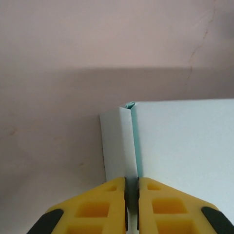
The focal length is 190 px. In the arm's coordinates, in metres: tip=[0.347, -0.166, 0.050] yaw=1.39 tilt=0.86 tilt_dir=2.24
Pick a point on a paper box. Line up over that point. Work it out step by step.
Paper box: pixel (202, 141)
Spot straight below the gripper: (97, 178)
Gap right in the picture ≈ 0.050 m
Gap up in the picture ≈ 0.022 m
Picture right, in the arm's axes = (cos(yaw), sin(yaw)) = (cos(1.39), sin(1.39)) = (0.180, 0.984)
Picture up, in the arm's axes = (-sin(yaw), cos(yaw)) = (-0.984, 0.180)
Move = gap right * picture right + gap up * picture up = 0.050 * (0.180, 0.984) + 0.022 * (-0.984, 0.180) = (-0.013, 0.053) m
New position = tip + move = (0.347, -0.166) + (-0.013, 0.053) = (0.334, -0.113) m
Length of the move = sqrt((-0.013)^2 + 0.053^2) = 0.055 m
Lined up already (within 0.02 m)? 0.055 >= 0.02, so no
